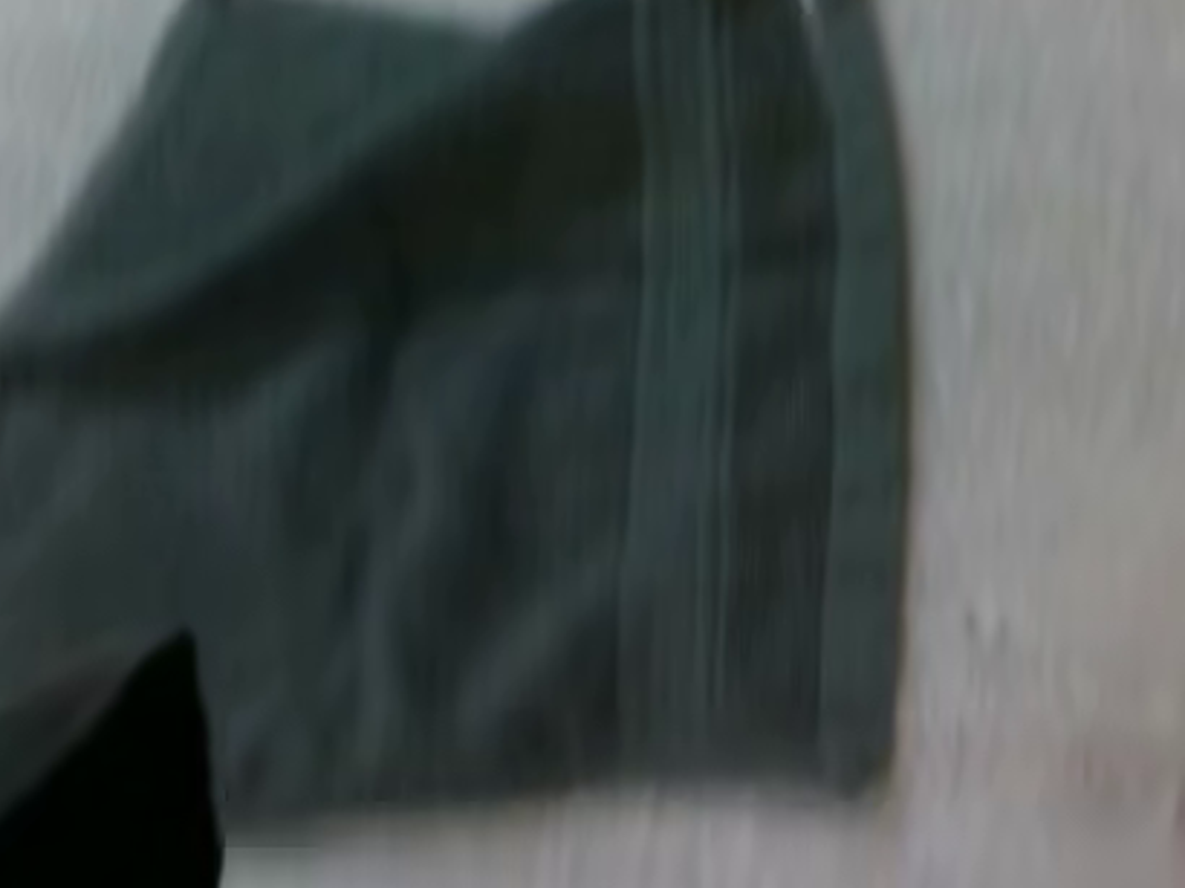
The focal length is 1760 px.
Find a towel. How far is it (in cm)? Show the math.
Position in the image: (460, 406)
Edge pixels: (363, 9), (412, 805)
Apparent size = √((412 - 363)² + (805 - 9)²) = 798 px
Actual size ≈ 21.5 cm
Distance = focal length · actual size / apparent size = 1760 · 21.5 / 798 = 47.4 cm
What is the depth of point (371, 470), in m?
0.44
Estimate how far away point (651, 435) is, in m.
0.42
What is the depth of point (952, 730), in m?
0.38
